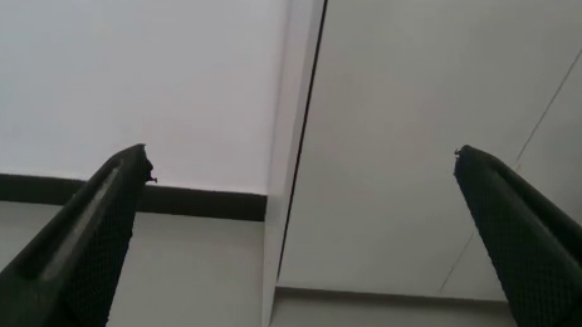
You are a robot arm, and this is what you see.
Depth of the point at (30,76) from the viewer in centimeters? 56.9 cm
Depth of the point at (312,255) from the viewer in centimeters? 48.1 cm
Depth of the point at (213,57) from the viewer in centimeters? 57.1 cm
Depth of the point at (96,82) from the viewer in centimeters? 58.1 cm
